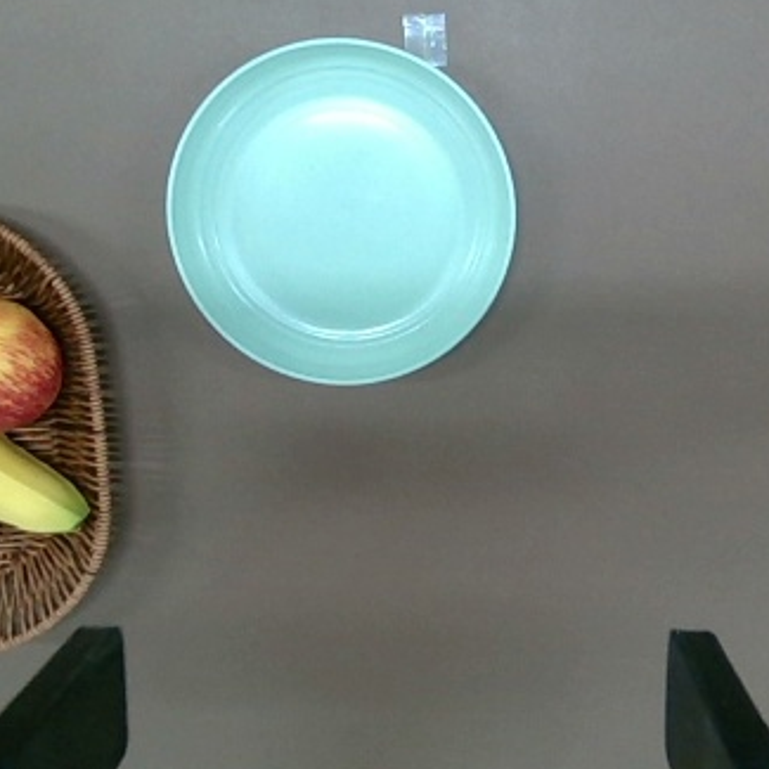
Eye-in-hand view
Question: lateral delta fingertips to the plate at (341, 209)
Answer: 58 mm to the left

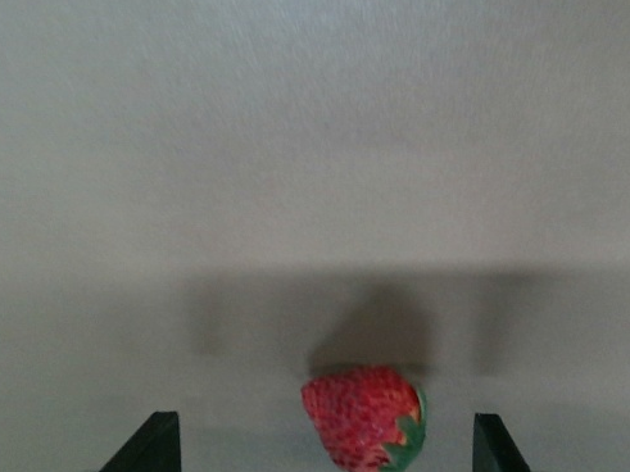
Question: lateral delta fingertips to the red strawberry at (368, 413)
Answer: 13 mm to the right

